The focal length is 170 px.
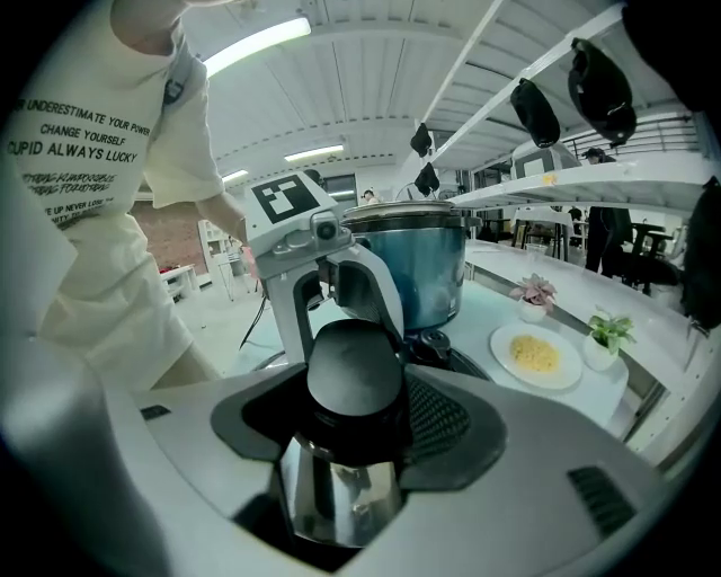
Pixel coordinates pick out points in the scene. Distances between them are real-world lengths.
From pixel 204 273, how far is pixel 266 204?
238.16 inches

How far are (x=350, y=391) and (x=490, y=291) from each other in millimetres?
512

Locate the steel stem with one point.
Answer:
[327,490]

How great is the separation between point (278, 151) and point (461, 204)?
3.740 meters

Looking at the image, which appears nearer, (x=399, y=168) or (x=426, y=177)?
(x=426, y=177)

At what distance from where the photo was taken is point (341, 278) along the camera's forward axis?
0.580 ft

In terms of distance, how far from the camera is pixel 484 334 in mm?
258

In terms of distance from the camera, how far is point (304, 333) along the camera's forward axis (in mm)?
123

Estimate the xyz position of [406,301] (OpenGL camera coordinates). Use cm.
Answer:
(7.2, -2.4, -24.7)

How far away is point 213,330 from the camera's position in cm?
171.9

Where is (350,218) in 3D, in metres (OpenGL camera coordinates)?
(-0.011, 0.107, -0.261)

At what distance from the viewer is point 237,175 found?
306.4 centimetres

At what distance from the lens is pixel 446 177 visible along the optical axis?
13.698ft

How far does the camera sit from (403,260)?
0.228m

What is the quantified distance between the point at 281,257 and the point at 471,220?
257 mm

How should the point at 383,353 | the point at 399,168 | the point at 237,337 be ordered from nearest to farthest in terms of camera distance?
the point at 383,353
the point at 237,337
the point at 399,168

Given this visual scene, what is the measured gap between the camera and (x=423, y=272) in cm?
23.3

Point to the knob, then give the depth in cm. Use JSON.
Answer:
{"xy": [353, 366], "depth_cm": 8.9}
